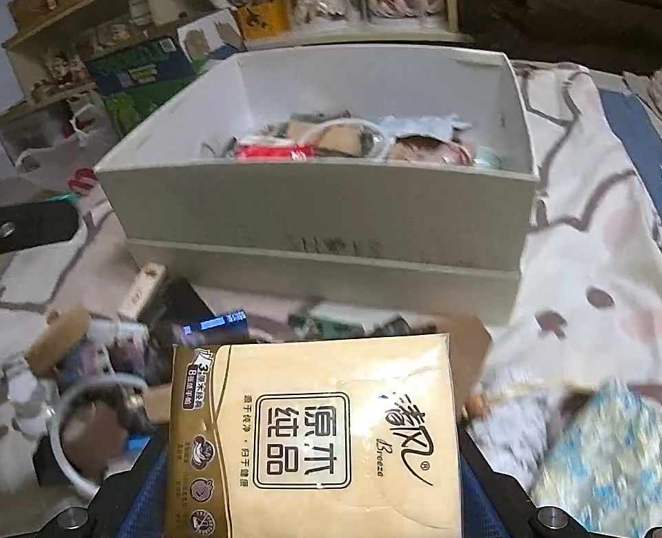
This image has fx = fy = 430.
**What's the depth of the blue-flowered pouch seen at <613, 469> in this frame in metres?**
0.147

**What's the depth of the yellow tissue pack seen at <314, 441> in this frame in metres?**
0.090

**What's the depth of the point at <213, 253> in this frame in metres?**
0.303

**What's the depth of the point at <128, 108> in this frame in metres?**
0.813

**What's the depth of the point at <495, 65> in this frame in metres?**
0.381

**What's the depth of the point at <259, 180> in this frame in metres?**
0.250

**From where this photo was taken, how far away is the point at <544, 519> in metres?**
0.067

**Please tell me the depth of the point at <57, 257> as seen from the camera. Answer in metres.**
0.389

